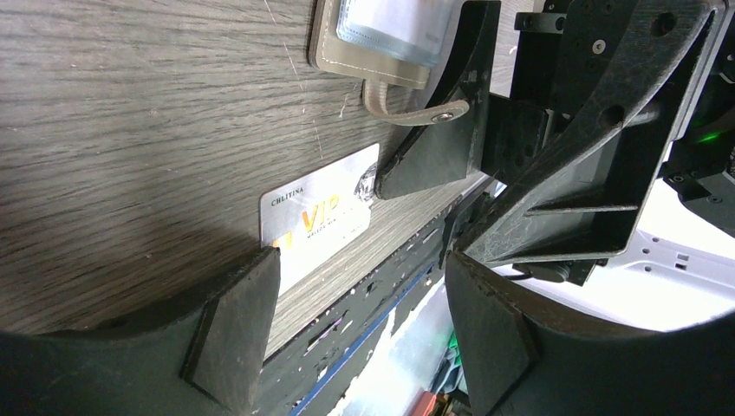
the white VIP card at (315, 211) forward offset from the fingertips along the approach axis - 2.5 cm
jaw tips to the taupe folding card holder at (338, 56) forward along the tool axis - 4.8 cm
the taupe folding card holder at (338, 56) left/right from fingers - 0.8 cm left
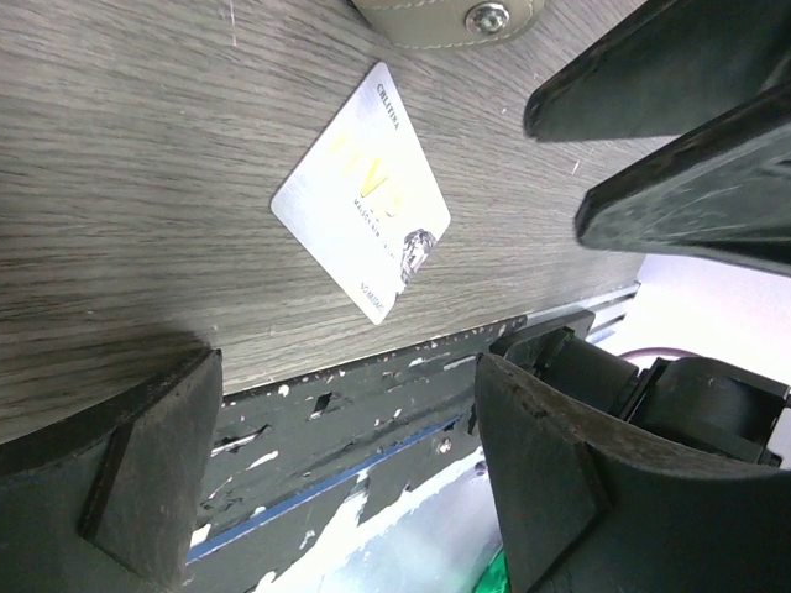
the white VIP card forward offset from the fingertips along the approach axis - 5.0 cm
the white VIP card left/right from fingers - 0.4 cm right
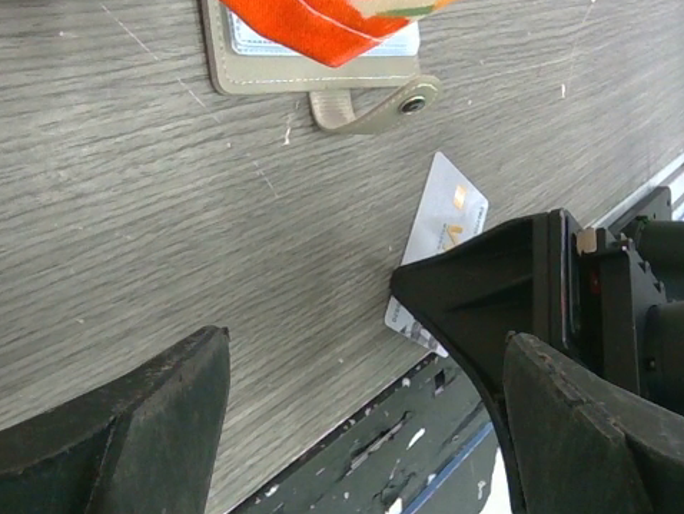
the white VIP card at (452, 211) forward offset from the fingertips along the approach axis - 13.1 cm
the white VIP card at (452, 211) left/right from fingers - 4.0 cm right
